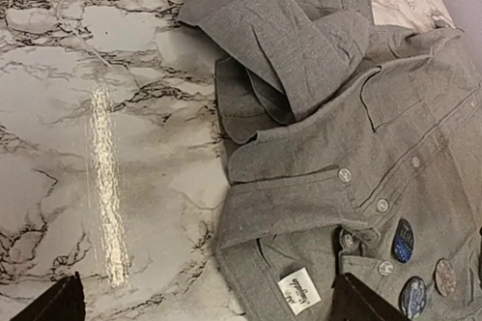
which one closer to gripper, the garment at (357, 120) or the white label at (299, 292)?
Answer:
The white label
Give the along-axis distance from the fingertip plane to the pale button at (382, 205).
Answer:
14.8 centimetres
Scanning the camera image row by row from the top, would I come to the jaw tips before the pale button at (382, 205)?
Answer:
No
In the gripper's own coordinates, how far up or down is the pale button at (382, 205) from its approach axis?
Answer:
Down by 8.8 centimetres
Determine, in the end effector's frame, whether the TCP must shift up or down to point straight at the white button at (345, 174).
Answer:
Down
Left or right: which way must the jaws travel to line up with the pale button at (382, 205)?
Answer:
Right
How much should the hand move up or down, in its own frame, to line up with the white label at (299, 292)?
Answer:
Down by 10.5 centimetres
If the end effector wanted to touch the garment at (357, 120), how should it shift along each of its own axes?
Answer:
Right by 14.3 centimetres; down by 2.5 centimetres; forward by 19.9 centimetres
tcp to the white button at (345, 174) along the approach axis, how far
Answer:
14.6 centimetres
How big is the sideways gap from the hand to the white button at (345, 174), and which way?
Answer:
Right by 11.3 centimetres
